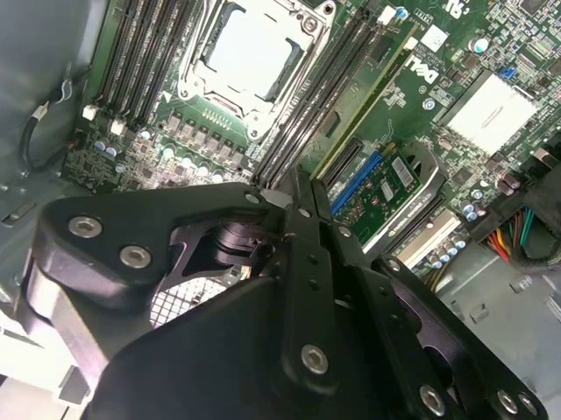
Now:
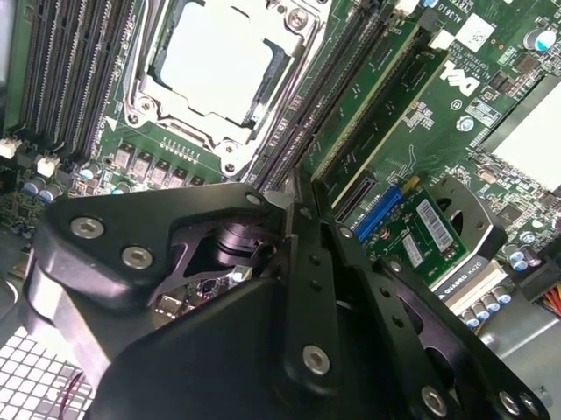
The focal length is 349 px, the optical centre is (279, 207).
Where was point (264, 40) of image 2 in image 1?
[286, 38]
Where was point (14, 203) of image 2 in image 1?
[81, 159]
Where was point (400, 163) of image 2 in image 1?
[381, 133]
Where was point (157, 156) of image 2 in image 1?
[199, 123]
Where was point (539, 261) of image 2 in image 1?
[484, 211]
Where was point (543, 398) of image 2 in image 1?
[482, 312]
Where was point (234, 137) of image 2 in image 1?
[260, 109]
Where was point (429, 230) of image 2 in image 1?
[399, 176]
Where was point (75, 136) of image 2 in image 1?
[138, 106]
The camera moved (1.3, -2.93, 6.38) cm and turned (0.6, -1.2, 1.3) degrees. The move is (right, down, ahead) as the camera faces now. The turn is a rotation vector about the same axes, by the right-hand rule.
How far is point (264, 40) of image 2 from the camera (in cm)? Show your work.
Same point in image 1: (286, 38)
Lens distortion: small
With the camera's turn undone = (286, 38) rotated by (-0.6, 1.2, -1.3) degrees = (289, 42)
Parallax in x = 289 - 264 = 25 px
Pixels from centre = 289 - 279 = 10 px
Depth = (focal length * move right - pixels from centre * move ahead) / parallax = (349 * 1.3 - 10 * 6.38) / 25 = (453.7 - 63.8) / 25 = 389.9 / 25 = 15.6 cm
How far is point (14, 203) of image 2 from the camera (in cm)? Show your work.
Same point in image 1: (81, 159)
Lens distortion: small
With the camera's turn undone = (81, 159) rotated by (-0.6, 1.2, -1.3) degrees = (90, 168)
Parallax in x = 90 - 14 = 76 px
Pixels from centre = 90 - 279 = -189 px
Depth = (focal length * move right - pixels from centre * move ahead) / parallax = (349 * 1.3 - (-189) * 6.38) / 76 = (453.7 - (-1205.82)) / 76 = 1659.52 / 76 = 21.8 cm
